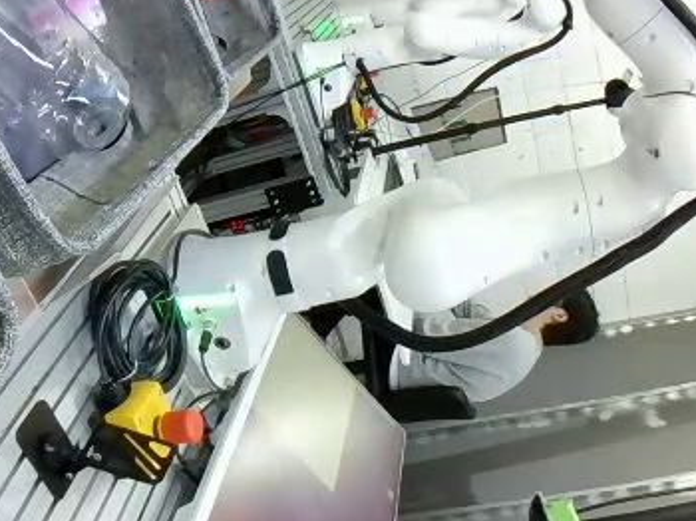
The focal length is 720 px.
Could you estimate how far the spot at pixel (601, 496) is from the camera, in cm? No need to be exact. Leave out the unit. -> 321
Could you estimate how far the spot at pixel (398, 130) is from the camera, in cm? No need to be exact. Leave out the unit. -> 276
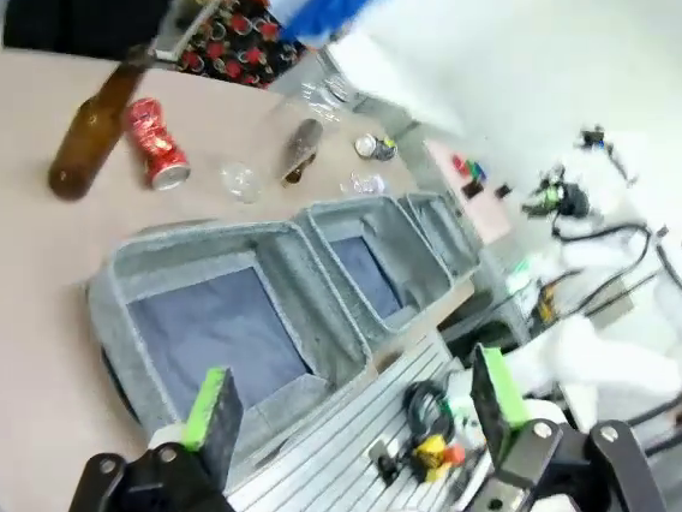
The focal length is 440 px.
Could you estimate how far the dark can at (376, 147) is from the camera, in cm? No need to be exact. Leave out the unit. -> 104
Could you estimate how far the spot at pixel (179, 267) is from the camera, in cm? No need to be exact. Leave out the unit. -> 48
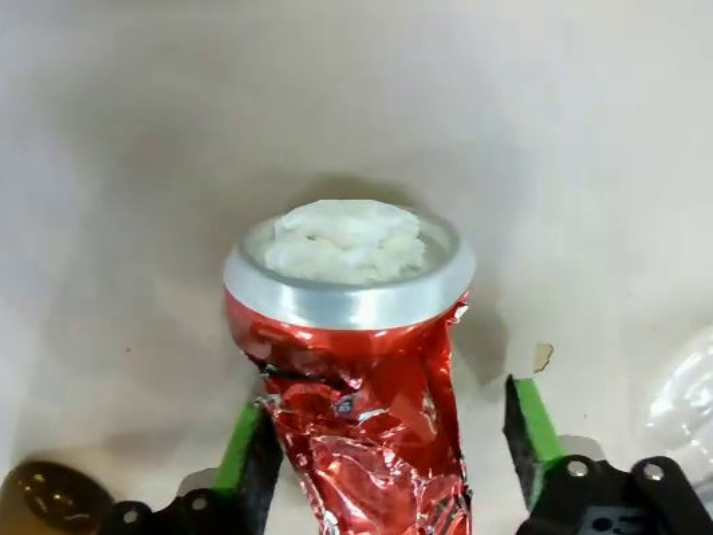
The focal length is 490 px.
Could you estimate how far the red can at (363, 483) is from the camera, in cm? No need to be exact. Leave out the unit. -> 11
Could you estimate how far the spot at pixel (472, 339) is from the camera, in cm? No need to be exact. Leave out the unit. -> 14
